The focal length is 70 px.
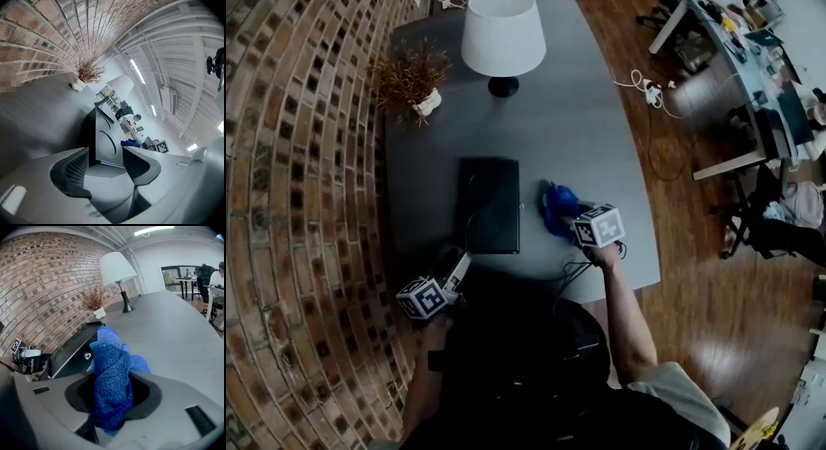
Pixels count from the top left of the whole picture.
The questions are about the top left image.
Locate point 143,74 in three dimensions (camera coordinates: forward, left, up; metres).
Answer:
(2.773, -1.528, 1.775)

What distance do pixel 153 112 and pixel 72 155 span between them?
5199 mm

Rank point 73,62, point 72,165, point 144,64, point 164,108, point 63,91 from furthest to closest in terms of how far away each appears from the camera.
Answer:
1. point 164,108
2. point 144,64
3. point 73,62
4. point 63,91
5. point 72,165

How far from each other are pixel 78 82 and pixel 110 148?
430 mm

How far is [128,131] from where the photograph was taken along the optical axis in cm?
216.2

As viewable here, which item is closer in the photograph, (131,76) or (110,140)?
(110,140)

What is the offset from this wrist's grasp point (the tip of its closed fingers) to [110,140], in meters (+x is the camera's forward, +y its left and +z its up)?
(0.089, 0.000, -0.036)

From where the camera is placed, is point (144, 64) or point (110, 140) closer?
point (110, 140)

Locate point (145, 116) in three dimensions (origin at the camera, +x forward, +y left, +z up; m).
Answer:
(4.380, -2.282, -0.311)

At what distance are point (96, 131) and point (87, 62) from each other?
1.363ft

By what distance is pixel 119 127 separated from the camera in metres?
0.73

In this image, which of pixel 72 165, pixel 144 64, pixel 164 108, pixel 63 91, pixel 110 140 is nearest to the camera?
pixel 72 165

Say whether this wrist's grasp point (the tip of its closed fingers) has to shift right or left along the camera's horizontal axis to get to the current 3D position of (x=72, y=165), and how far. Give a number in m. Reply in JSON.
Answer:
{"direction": "left", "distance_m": 0.041}

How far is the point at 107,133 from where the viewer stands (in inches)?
8.57

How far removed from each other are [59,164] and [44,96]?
0.795 ft

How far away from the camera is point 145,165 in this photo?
5.7 centimetres

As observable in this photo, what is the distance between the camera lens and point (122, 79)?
1.594 feet

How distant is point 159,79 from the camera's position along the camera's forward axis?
7.392ft

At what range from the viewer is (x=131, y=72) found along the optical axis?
3.05 metres

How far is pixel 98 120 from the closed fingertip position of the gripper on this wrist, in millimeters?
127

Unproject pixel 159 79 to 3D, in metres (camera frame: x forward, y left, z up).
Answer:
(2.269, -1.923, 1.286)

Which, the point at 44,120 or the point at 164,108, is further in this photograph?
the point at 164,108

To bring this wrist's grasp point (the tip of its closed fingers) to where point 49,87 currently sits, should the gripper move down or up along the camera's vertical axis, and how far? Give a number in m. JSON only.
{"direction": "up", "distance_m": 0.165}

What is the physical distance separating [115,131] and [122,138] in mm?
296

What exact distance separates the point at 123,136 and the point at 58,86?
666mm

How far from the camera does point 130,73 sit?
3.08 metres

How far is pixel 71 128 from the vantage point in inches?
7.58
